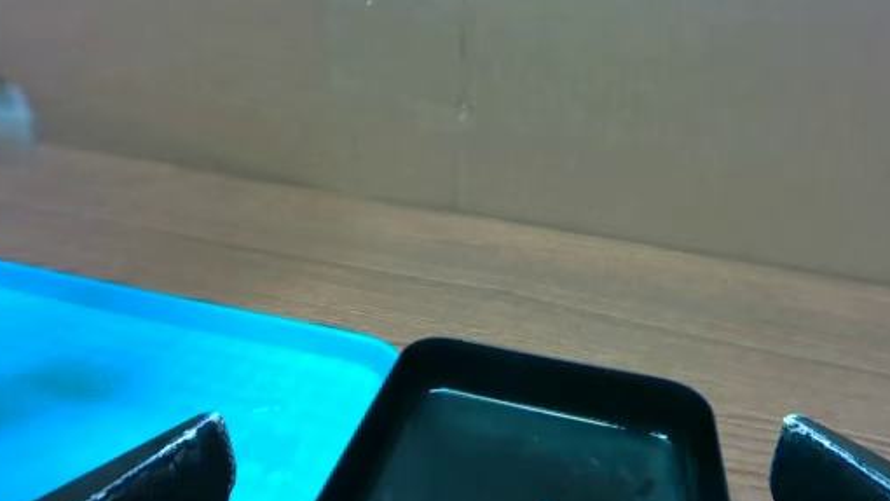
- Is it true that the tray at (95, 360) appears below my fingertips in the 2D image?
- no
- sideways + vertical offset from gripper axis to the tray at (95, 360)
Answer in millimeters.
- 271 mm to the left; 158 mm down
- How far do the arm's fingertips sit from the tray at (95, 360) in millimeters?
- 391 mm
